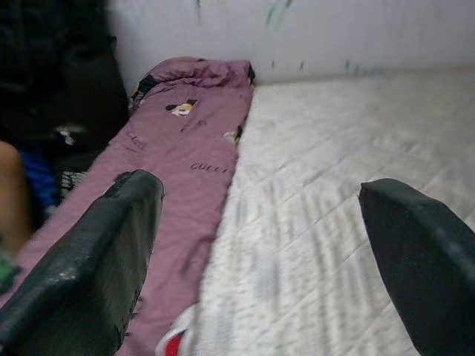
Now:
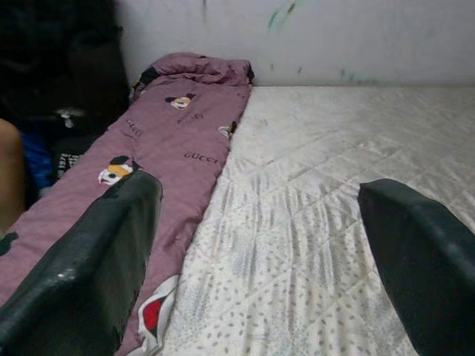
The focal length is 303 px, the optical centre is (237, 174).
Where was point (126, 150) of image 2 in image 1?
[130, 166]
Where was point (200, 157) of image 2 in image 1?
[208, 167]
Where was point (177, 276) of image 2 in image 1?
[196, 304]
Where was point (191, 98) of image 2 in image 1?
[193, 104]
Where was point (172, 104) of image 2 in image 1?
[173, 113]
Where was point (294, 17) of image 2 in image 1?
[292, 11]
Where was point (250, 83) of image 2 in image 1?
[252, 83]
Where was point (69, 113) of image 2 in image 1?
[68, 130]
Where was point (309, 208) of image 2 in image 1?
[330, 215]
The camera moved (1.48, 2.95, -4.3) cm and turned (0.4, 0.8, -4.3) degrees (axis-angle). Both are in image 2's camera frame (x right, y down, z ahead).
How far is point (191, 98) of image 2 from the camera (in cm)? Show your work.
In image 1: (193, 104)
Lens distortion: small
Corrected for the turn = (193, 104) rotated by (-0.4, -0.8, 4.3) degrees = (194, 103)
Disparity in y = 103 - 98 = 5 px, too small to triangulate
Depth by eye ≈ 117.0 cm
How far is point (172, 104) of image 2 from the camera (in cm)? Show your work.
In image 1: (173, 113)
Lens distortion: small
Corrected for the turn = (173, 113) rotated by (-0.4, -0.8, 4.3) degrees = (173, 110)
Disparity in y = 110 - 104 = 6 px, too small to triangulate
Depth by eye ≈ 113.1 cm
